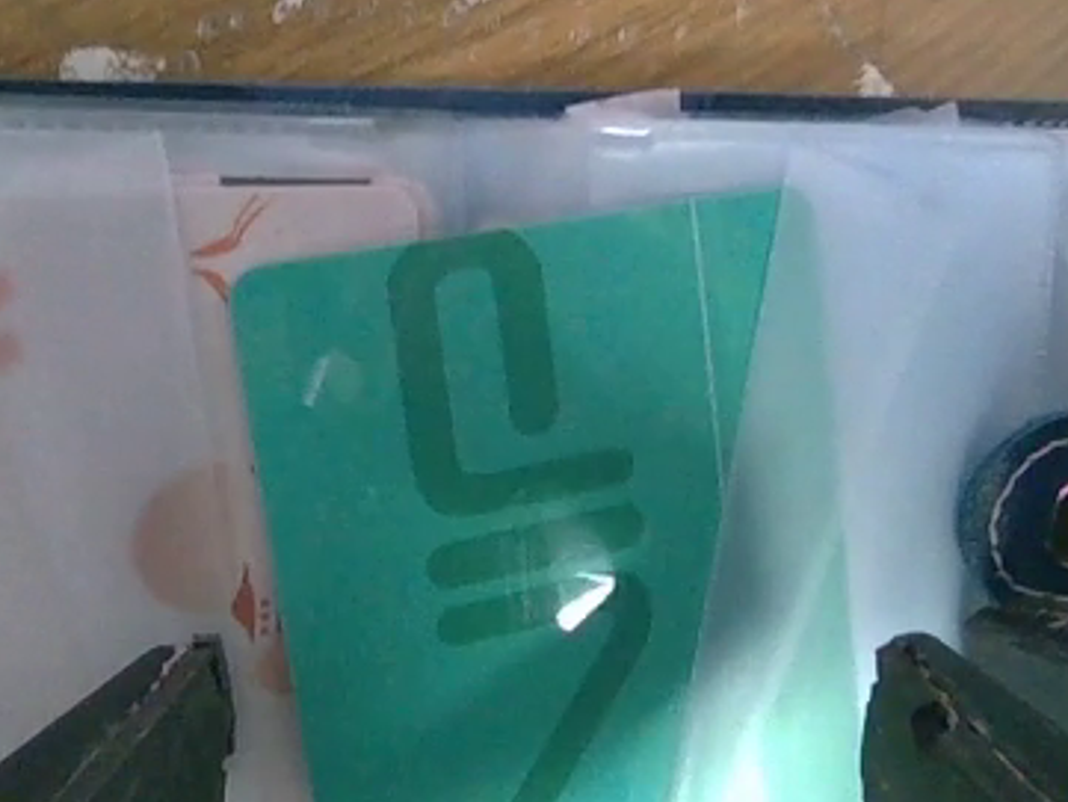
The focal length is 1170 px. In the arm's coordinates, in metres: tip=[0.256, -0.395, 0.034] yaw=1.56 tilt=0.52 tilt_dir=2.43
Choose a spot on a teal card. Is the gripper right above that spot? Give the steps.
Teal card: pixel (495, 418)
Where the gripper would land: (510, 679)
Error right in the image: about -0.001 m
Error up in the image: about 0.024 m
Image right, in the arm's axes = (cos(yaw), sin(yaw)) = (cos(1.56), sin(1.56)) = (0.011, 1.000)
Image up, in the arm's axes = (-sin(yaw), cos(yaw)) = (-1.000, 0.011)
Move = error right * image right + error up * image up = -0.001 * (0.011, 1.000) + 0.024 * (-1.000, 0.011) = (-0.024, -0.001) m
Target = tip + move = (0.256, -0.395) + (-0.024, -0.001) = (0.232, -0.396) m
Length of the move = sqrt((-0.024)^2 + (-0.001)^2) = 0.024 m
Lined up (within 0.02 m)? 0.024 >= 0.02, so no
